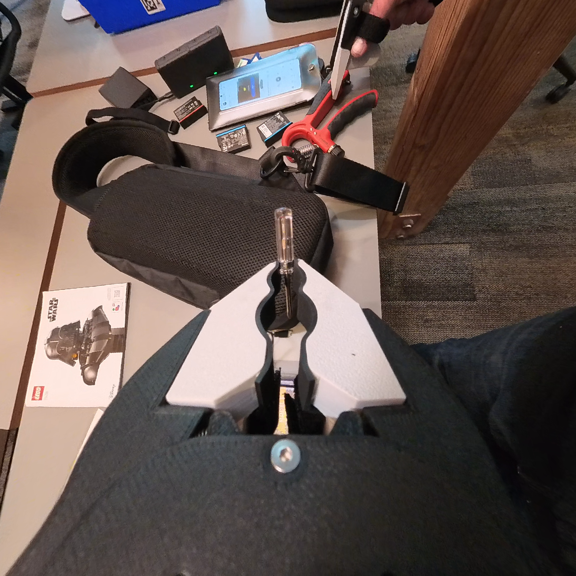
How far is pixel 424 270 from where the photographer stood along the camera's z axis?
1051mm

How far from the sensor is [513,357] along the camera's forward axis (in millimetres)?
304

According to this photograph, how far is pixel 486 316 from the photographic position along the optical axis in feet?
3.19

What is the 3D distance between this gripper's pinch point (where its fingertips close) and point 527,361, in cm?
31.4

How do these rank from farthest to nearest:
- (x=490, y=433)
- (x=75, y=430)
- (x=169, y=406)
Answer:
(x=75, y=430) > (x=490, y=433) > (x=169, y=406)

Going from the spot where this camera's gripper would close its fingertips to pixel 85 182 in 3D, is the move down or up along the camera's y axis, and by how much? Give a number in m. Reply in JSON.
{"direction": "up", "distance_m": 0.174}

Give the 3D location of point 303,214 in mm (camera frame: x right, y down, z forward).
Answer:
(19, -88, 288)

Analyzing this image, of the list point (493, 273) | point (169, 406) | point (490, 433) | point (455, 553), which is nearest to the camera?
point (455, 553)

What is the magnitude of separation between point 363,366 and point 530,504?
1.056 ft

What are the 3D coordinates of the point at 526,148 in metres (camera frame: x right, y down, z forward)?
(1.055, -0.616, 1.071)

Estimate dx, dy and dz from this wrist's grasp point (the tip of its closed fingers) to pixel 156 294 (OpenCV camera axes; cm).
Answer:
(-22.2, 2.7, 25.8)

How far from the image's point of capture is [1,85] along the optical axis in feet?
3.82

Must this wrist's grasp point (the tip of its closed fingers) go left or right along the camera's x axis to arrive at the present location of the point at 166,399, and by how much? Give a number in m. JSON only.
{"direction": "left", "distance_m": 0.032}

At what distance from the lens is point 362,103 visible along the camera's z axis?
38.2 cm

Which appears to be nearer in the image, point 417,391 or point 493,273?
point 417,391

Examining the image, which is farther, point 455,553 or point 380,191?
point 380,191

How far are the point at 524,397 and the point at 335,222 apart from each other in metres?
0.31

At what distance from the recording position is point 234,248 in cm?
29.6

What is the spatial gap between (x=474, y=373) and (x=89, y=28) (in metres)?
1.07

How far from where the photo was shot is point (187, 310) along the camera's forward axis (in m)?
0.39

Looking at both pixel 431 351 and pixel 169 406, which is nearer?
pixel 169 406

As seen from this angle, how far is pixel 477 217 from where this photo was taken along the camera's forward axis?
41.44 inches

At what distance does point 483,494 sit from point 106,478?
75 millimetres

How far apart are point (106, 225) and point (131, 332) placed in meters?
0.17

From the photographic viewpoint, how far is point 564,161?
3.377 ft

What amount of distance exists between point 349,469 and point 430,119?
670 millimetres

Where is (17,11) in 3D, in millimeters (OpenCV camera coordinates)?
(-2324, -2375, 2079)
